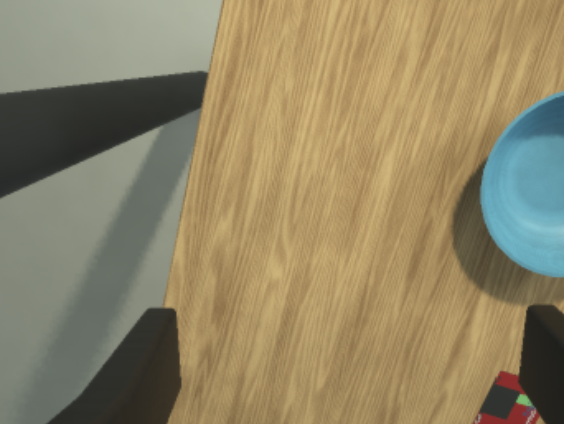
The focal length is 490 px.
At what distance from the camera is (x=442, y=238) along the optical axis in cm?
39.0

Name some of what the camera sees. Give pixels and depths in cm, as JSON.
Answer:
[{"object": "card", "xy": [502, 421], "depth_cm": 43.9}]

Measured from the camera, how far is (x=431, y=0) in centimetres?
33.5

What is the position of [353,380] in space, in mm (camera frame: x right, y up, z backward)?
(64, -147, -435)

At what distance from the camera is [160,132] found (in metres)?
1.322

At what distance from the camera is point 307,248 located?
40.0 centimetres

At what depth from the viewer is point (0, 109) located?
422 mm

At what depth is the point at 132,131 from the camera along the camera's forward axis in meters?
0.689

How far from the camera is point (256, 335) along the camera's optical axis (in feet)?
1.400

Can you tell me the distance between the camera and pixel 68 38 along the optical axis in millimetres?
1261
